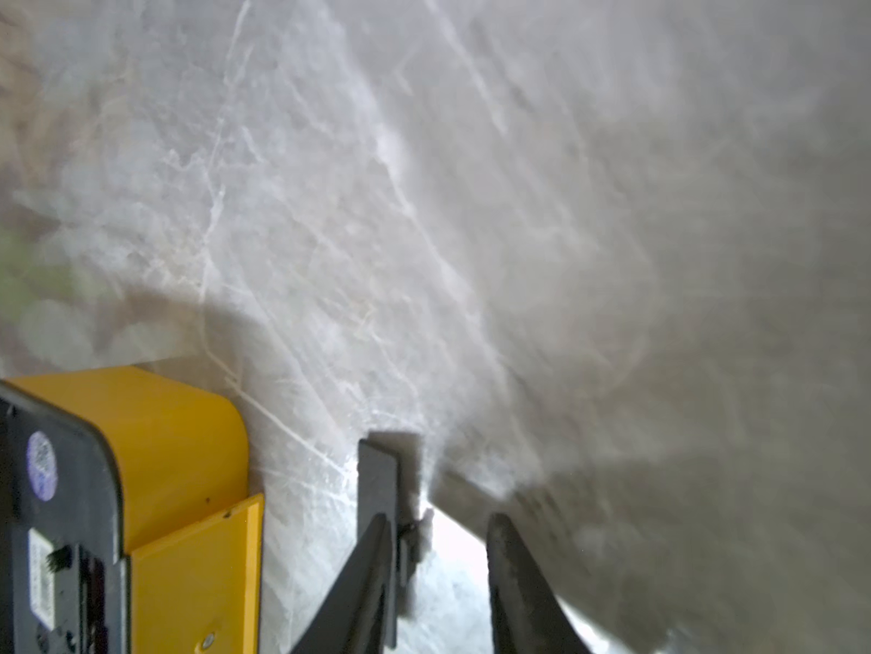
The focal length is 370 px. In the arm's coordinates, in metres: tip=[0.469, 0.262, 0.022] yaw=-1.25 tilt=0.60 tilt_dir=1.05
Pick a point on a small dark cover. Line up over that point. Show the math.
Small dark cover: pixel (377, 481)
Where the gripper would land: (453, 516)
Error right in the picture ≈ -0.023 m
Error up in the picture ≈ 0.006 m
Picture right, in the arm's axes = (cos(yaw), sin(yaw)) = (cos(-1.25), sin(-1.25)) = (0.315, -0.949)
Picture up, in the arm's axes = (-sin(yaw), cos(yaw)) = (0.949, 0.315)
Move = error right × picture right + error up × picture up = -0.023 × (0.315, -0.949) + 0.006 × (0.949, 0.315) = (-0.002, 0.024) m
Goal = tip + move = (0.469, 0.262) + (-0.002, 0.024) = (0.467, 0.286) m
Length of the move = √((-0.002)² + 0.024²) = 0.024 m
Lined up before moving (within 0.02 m)? 0.024 ≥ 0.02, so no
